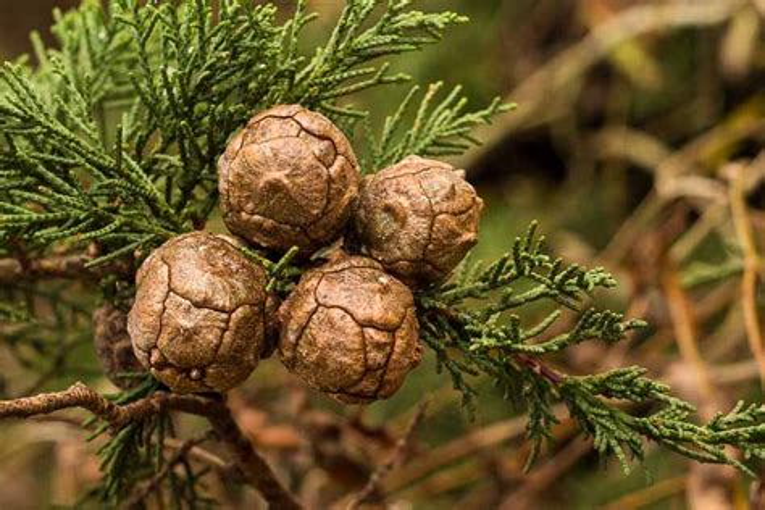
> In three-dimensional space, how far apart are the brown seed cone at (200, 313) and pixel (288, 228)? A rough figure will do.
1 inch
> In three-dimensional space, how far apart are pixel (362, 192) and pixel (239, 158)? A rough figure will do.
1 inch
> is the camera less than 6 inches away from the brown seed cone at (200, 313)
no
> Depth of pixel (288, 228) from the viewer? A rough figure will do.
12 inches
